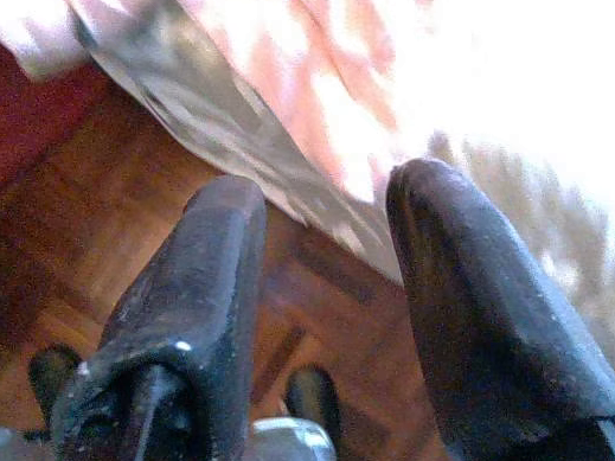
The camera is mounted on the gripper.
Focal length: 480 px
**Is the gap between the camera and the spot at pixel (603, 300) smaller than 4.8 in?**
no

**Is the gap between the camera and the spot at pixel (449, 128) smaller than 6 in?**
no

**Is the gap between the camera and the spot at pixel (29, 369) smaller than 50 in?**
yes

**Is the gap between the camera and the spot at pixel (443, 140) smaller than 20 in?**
yes

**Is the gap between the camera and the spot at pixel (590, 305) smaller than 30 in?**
yes

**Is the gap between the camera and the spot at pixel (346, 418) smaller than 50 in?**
yes

